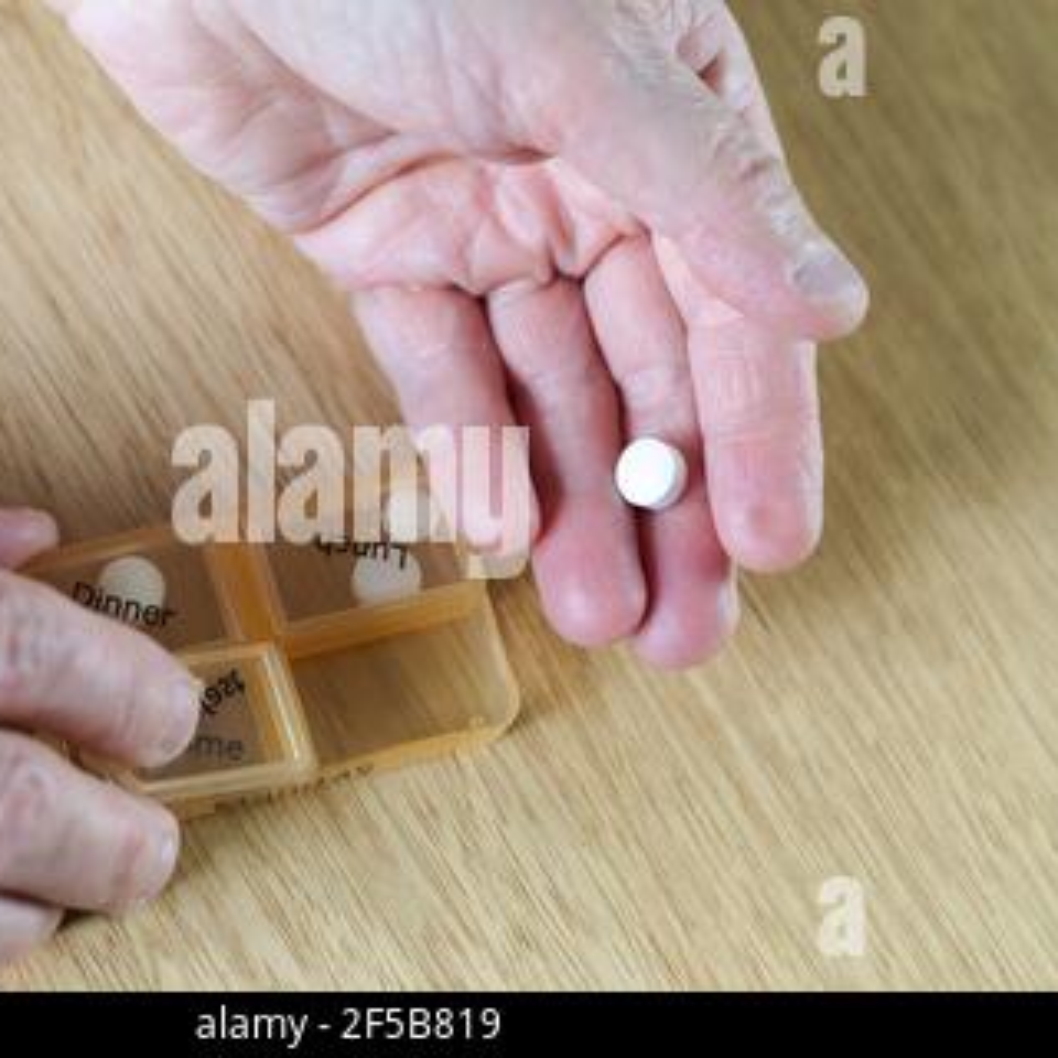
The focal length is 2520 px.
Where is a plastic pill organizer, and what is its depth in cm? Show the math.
Pixel: (302, 656)
Endpoints: (28, 573), (514, 686)
Size in pixels = sqrt((514 - 28)^2 + (686 - 573)^2) = 499 px
Real size: about 7.4 cm
Distance = focal length * real size / size in pixels = 2520 * 7.4 / 499 = 37.4 cm
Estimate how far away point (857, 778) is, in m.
0.376
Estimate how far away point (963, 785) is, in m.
0.376
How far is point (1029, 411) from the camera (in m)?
0.394
